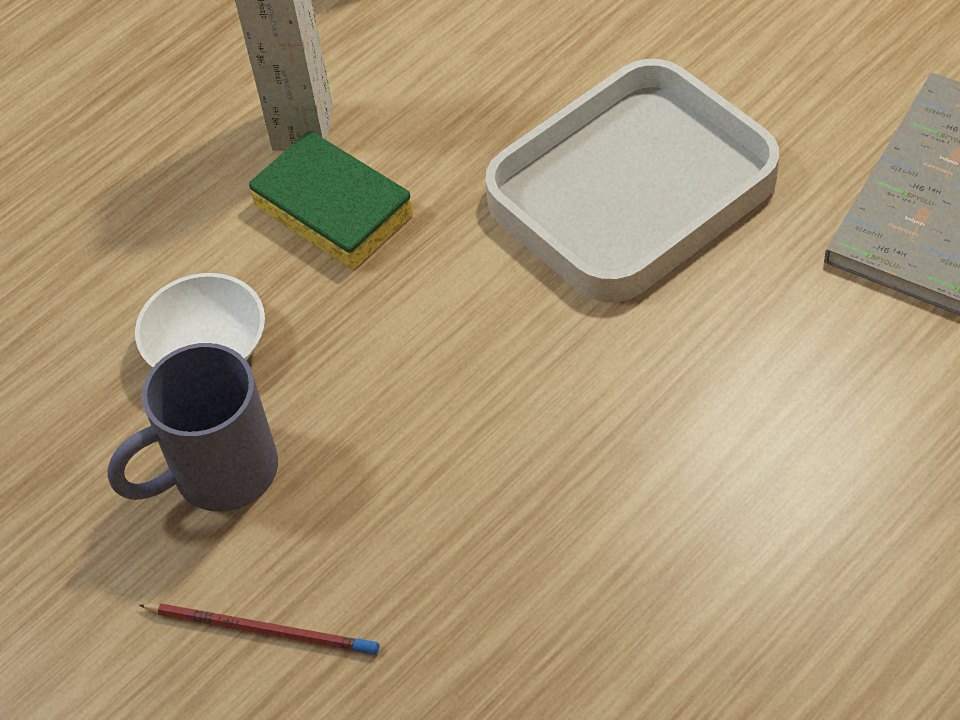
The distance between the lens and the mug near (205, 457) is 101.8 centimetres.
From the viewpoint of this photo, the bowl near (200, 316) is 115.2 centimetres away.
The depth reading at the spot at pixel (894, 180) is 116.5 centimetres.
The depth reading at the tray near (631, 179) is 119.7 centimetres.
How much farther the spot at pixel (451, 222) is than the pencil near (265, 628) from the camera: 17.6 centimetres.
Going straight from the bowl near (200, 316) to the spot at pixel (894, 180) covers 47.5 centimetres.
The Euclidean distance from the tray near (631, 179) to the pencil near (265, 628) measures 40.8 centimetres.
